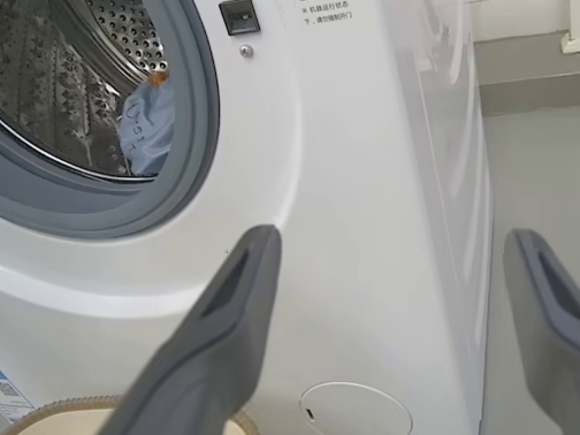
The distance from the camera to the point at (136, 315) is fifty-three centimetres.
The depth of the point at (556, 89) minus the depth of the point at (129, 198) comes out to forty-one centimetres.
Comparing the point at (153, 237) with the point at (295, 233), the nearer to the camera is the point at (295, 233).
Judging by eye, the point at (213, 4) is thirty-four centimetres from the camera.
